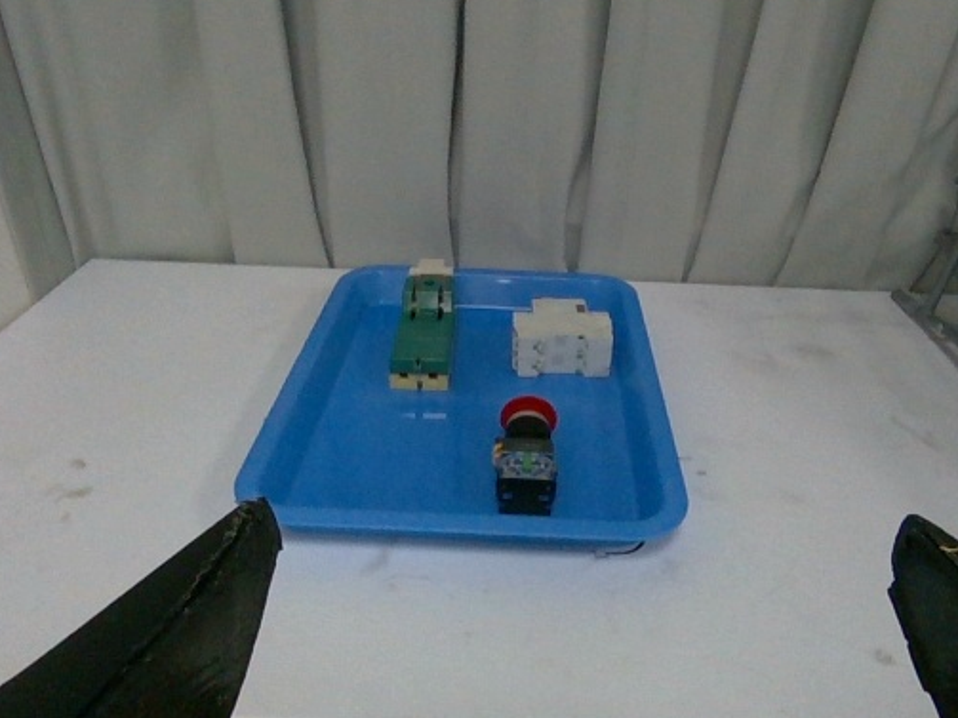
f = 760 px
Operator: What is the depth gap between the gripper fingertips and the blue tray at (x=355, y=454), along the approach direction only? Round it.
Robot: Measured along the approach axis, the fingertips are short of the blue tray at (x=355, y=454) by 33 centimetres.
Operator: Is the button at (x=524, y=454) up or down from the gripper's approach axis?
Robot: To aim directly at the button at (x=524, y=454), the end effector must shift, in its own frame, down.
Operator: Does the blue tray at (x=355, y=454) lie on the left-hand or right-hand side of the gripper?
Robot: To bring the tool in line with the blue tray at (x=355, y=454), nudge it left.
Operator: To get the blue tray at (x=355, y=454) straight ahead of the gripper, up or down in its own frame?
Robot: In the gripper's own frame, the vertical direction toward the blue tray at (x=355, y=454) is down.
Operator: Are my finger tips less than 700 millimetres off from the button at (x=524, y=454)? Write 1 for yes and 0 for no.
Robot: 1
